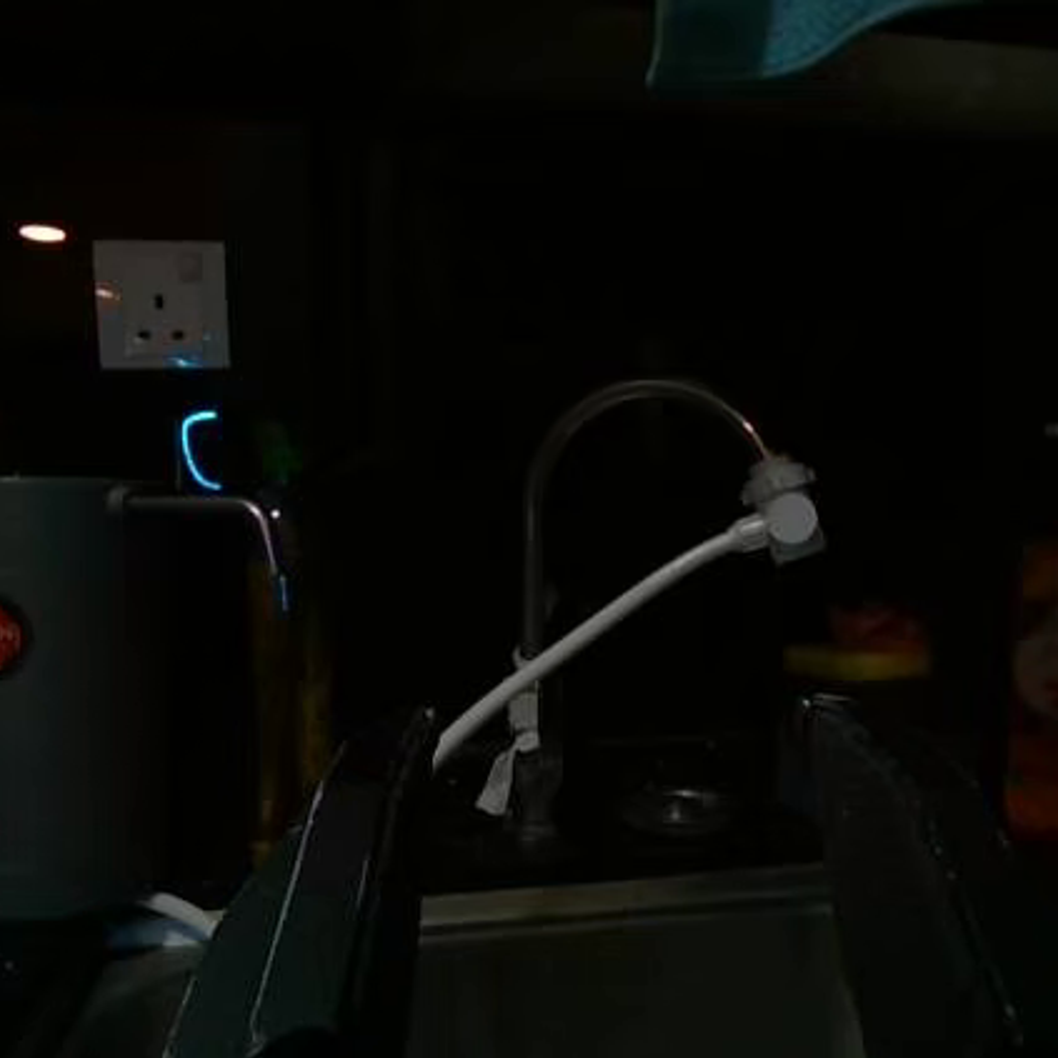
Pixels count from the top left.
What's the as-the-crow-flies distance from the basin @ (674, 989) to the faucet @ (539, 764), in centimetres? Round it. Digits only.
16
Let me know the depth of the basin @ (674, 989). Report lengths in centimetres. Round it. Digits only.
63
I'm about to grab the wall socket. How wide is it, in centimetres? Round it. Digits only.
8
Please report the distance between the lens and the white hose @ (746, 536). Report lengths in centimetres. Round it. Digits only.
58
